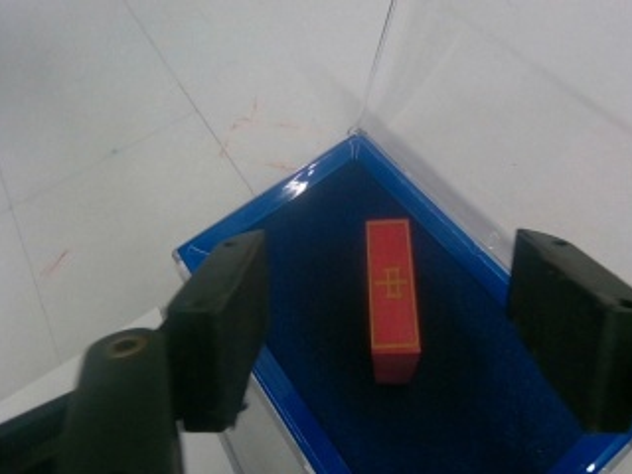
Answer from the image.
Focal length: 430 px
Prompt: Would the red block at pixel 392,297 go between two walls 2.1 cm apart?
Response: yep

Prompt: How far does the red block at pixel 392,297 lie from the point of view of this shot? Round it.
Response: 4 in

